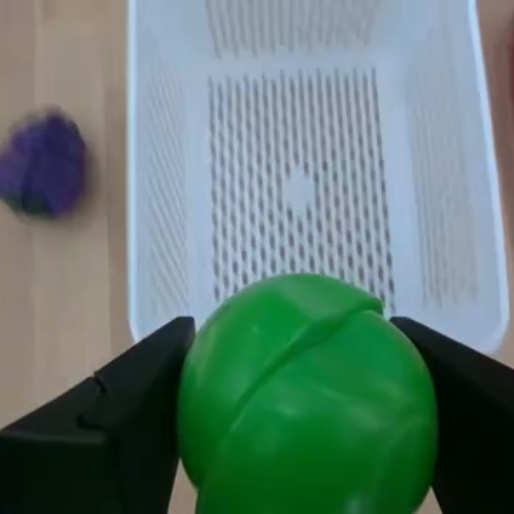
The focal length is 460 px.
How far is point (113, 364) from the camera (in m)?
0.080
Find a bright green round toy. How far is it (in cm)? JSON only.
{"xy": [310, 423], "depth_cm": 6.6}
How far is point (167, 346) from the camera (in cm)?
8.8
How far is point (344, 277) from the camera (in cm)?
25.1
